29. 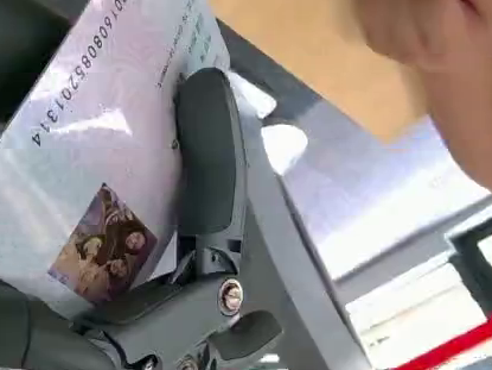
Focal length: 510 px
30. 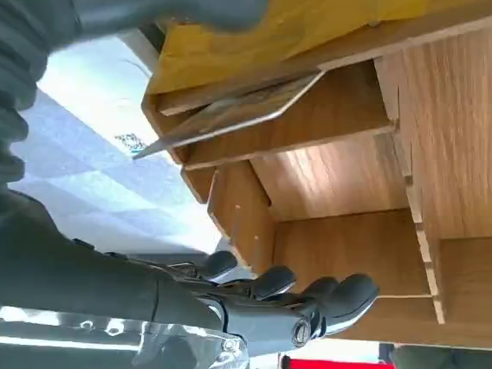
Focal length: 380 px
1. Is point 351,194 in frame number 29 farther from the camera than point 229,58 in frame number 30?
Yes
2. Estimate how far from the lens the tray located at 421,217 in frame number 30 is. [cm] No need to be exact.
15 cm
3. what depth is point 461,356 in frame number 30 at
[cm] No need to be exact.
68 cm
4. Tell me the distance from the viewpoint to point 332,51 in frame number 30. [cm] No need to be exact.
12 cm
